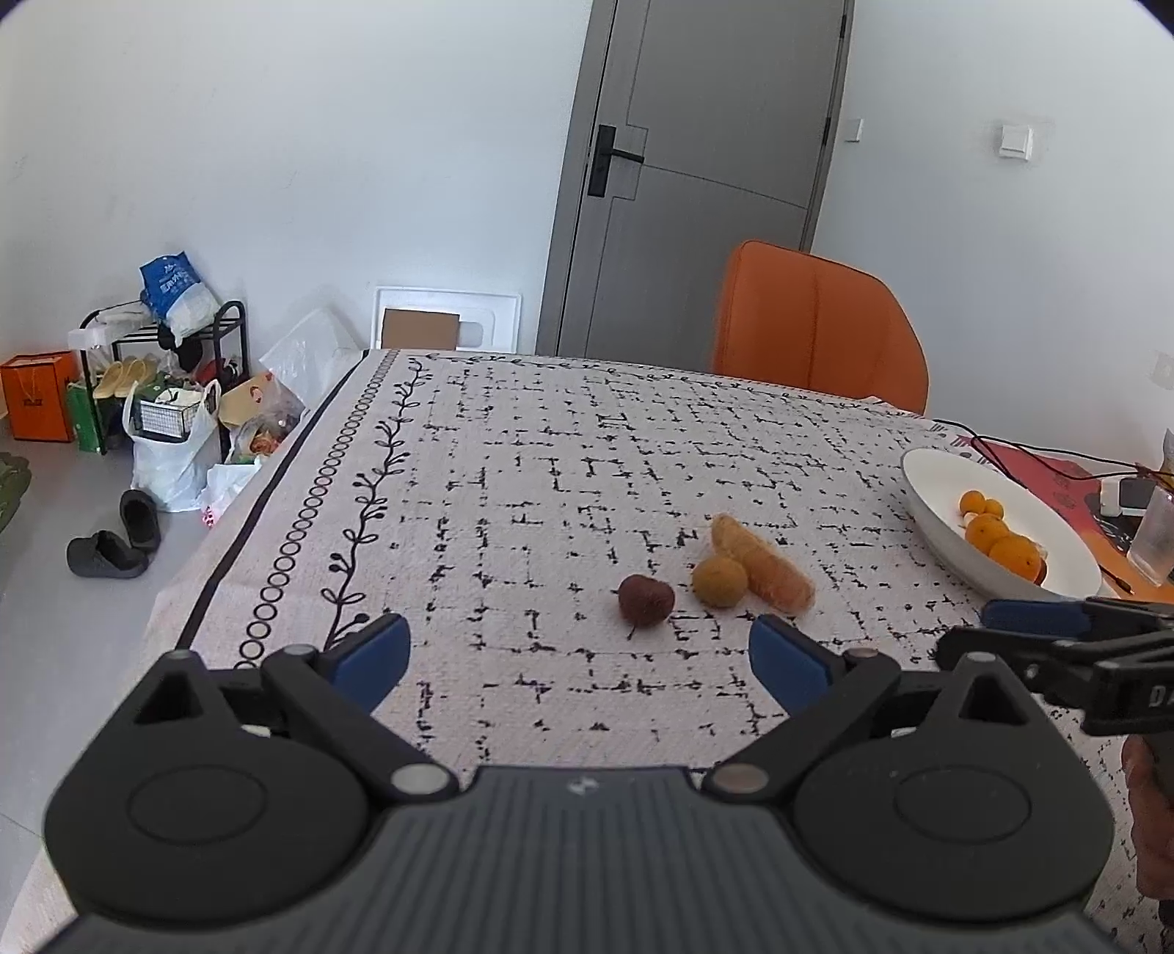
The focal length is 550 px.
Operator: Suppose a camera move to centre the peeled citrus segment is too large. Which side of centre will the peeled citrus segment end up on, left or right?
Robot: Left.
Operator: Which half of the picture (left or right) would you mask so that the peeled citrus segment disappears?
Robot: Right.
